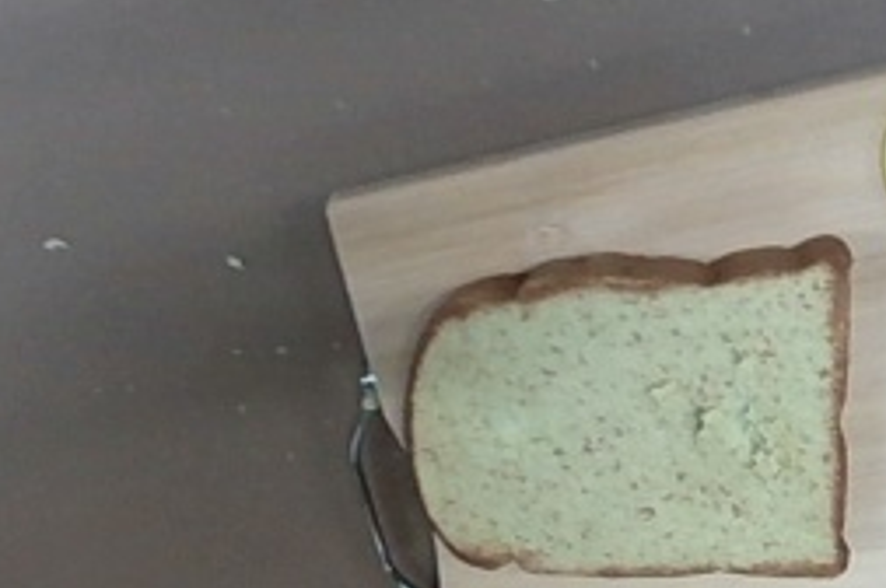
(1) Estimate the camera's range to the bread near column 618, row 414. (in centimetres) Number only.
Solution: 44.3
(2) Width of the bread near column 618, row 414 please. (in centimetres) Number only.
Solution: 14.0
